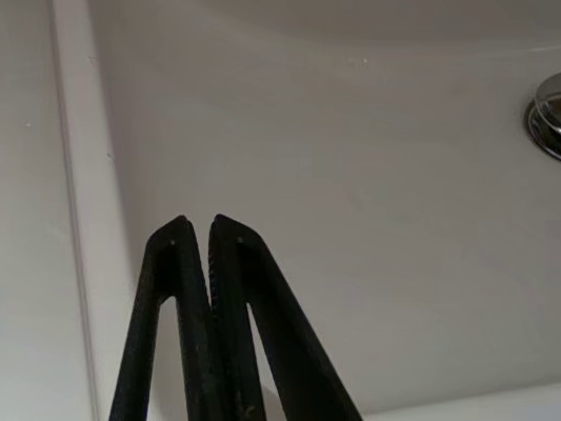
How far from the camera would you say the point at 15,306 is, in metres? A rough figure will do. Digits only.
0.27
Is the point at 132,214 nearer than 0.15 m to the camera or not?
No.
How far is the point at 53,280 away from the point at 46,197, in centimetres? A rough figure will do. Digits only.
5
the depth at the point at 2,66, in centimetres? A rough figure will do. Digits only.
37
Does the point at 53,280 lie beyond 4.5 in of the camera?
Yes.
